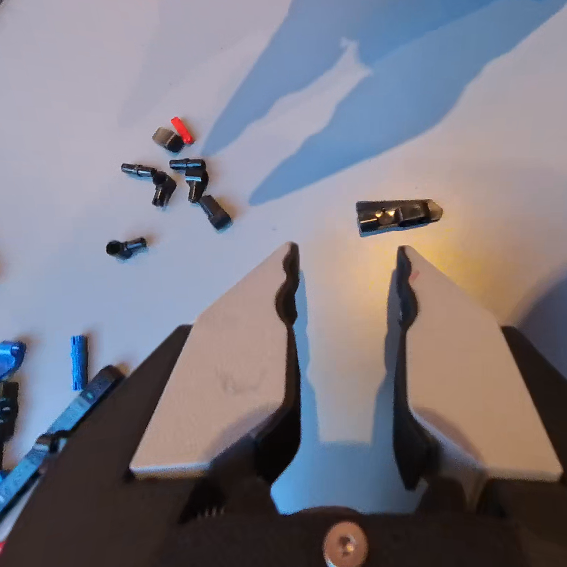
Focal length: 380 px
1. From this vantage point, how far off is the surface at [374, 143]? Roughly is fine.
18cm
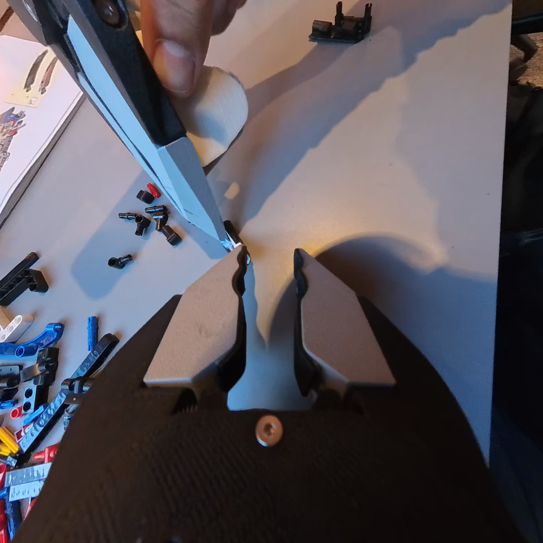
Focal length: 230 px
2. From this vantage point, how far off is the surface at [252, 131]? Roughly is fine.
19cm
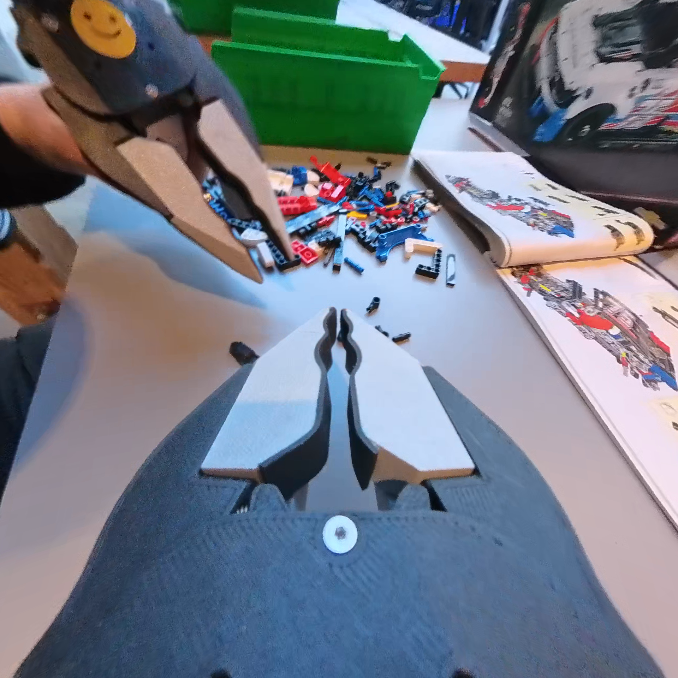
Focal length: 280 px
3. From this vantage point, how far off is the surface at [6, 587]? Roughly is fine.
13cm
